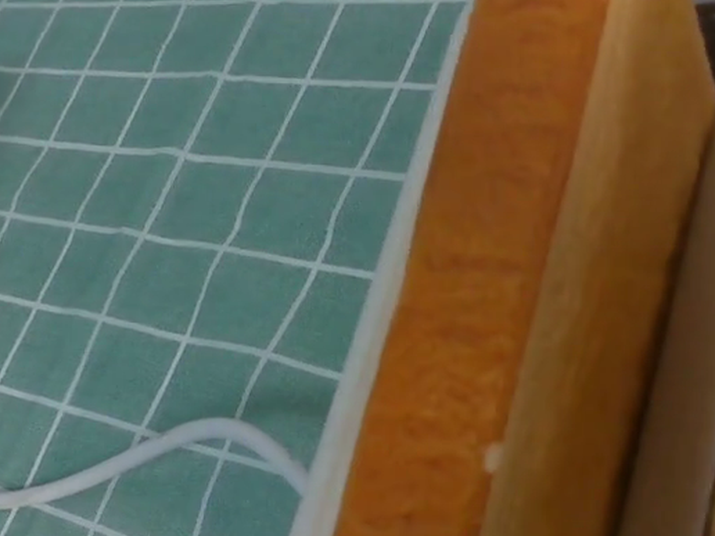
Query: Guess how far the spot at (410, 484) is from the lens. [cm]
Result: I'd say 14 cm.
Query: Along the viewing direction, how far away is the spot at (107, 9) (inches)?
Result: It's roughly 25 in from the lens.
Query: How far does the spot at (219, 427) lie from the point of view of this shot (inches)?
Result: Close to 18 in.
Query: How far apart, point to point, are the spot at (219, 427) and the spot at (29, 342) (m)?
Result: Straight line: 0.13 m.
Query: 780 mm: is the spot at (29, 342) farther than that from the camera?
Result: No.
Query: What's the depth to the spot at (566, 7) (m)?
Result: Maybe 0.16 m.
